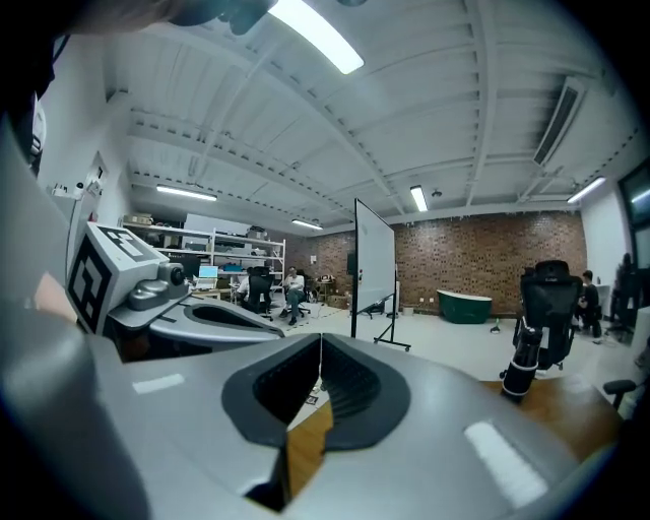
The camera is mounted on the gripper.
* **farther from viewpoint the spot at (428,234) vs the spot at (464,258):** the spot at (428,234)
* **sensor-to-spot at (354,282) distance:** 1.10 m
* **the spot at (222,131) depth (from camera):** 1.47 m
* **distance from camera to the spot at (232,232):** 4.66 m
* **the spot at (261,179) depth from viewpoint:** 2.76 m
